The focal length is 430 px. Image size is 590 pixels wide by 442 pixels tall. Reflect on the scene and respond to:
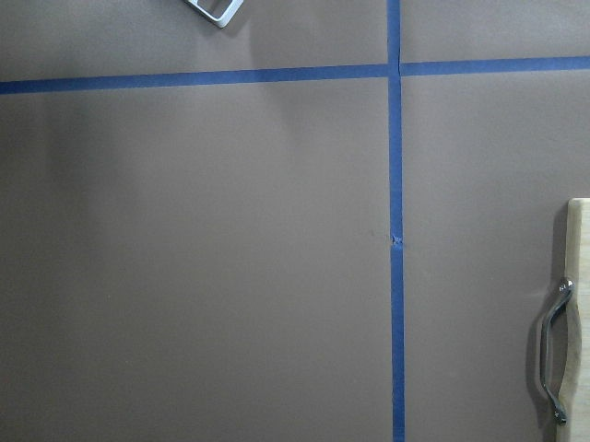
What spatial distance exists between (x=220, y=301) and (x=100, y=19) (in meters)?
0.247

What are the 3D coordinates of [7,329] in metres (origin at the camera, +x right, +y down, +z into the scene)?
(-0.246, 0.091, 0.365)

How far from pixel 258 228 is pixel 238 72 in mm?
126

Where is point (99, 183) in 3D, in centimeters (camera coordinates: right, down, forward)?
(-16.1, -3.3, 35.2)

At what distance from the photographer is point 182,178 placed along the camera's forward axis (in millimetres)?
349

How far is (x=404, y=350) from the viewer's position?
35.3cm

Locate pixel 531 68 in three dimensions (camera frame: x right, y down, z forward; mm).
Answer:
(182, -120, 330)

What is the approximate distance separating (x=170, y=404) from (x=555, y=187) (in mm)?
362

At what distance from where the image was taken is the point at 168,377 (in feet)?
1.191

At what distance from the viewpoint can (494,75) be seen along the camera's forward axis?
33.2 centimetres

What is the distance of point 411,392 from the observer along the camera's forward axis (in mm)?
355

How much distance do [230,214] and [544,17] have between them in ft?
0.943

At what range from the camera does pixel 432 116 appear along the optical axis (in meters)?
0.337

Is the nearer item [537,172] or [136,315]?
[537,172]

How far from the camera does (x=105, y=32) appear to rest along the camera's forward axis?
1.122 feet

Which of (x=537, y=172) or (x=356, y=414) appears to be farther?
(x=356, y=414)

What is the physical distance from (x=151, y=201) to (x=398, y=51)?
23.0cm

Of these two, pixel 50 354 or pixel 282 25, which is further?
pixel 50 354

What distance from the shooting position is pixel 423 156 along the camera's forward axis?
0.339 m

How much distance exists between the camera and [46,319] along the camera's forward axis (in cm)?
36.3

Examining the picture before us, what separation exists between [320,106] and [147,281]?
0.662ft
